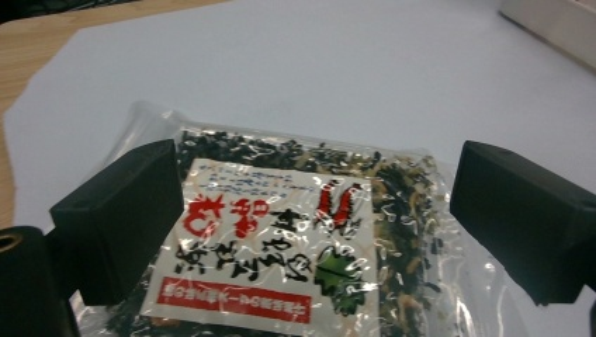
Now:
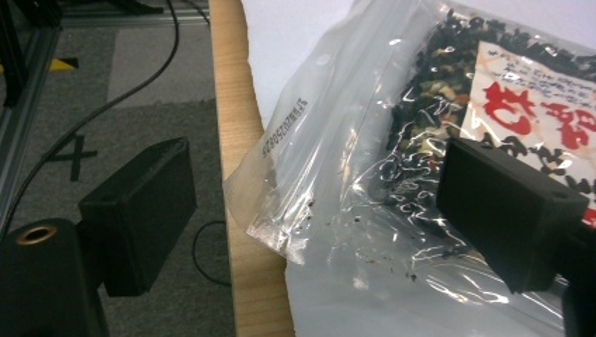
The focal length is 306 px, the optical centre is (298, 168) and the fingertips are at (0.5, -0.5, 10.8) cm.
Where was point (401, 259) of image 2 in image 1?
out of view
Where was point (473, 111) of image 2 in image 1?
[172, 229]
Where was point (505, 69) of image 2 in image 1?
[209, 179]
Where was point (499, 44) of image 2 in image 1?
[210, 156]
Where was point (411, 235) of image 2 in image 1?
out of view
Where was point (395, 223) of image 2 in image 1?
out of view
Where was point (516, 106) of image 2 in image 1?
[209, 212]
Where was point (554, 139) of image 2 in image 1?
[230, 233]
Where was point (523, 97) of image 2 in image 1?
[218, 201]
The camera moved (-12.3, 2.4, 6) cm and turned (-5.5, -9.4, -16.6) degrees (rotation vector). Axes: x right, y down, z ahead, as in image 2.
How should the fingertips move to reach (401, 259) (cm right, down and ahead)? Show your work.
Match in image 1: out of view, so can't triangulate
Depth by eye ≈ 11.5 cm
Right of the camera = (x - centre x) * depth / focal length = (401 - 298) * 11.5 / 306 = 3.9 cm
Down from the camera = (y - centre y) * depth / focal length = (259 - 168) * 11.5 / 306 = 3.4 cm
Offset = (right, down, depth) - fingertips = (3.9, 3.4, 11.5) - (0.5, -0.5, 10.8) = (3.4, 3.9, 0.7) cm
Between the fingers? no
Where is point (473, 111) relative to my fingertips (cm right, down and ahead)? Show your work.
Match in image 1: (172, 229)
Lens distortion: small
Without the rotation = (172, 229) rotated by (5.5, 9.4, 16.6) degrees = (221, 168)
Disparity in x = 221 - 473 = -252 px
Pixels from centre = 221 - 298 = -77 px
Depth = (focal length * move right - pixels from centre * move ahead) / disparity = (306 * (-12.3) - (-77) * 6) / (-252) = (-3763.8 - (-462)) / (-252) = -3301.8 / (-252) = 13.1 cm
Right of the camera = (x - centre x) * depth / focal length = (473 - 298) * 13.1 / 306 = 7.5 cm
Down from the camera = (y - centre y) * depth / focal length = (111 - 168) * 13.1 / 306 = -2.4 cm
Offset = (right, down, depth) - fingertips = (7.5, -2.4, 13.1) - (0.5, -0.5, 10.8) = (7.0, -1.9, 2.3) cm
Between the fingers? no
